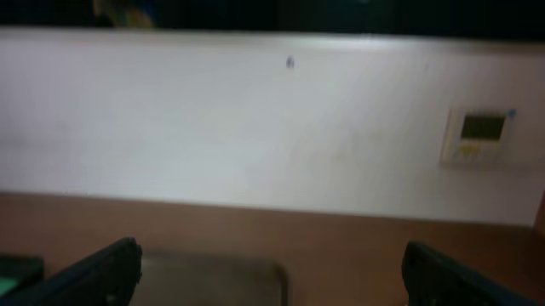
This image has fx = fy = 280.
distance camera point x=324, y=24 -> 0.582 m
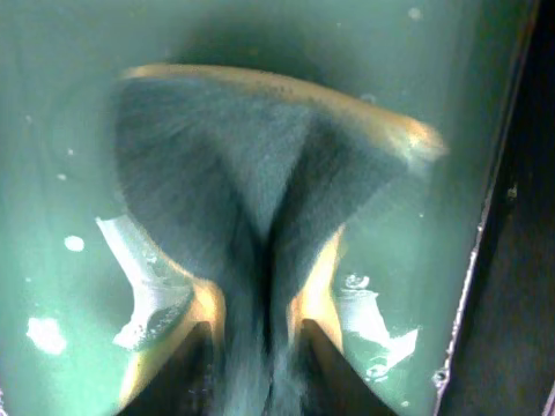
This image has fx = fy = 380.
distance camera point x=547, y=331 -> 0.103 m
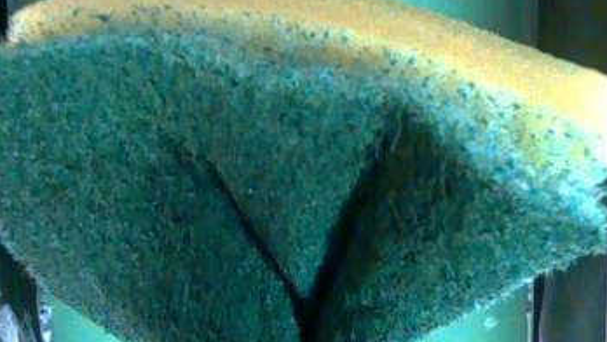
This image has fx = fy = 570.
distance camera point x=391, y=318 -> 0.067 m
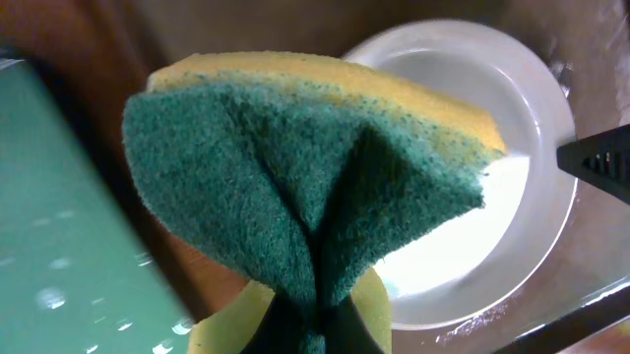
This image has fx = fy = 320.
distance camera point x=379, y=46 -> 0.189 m
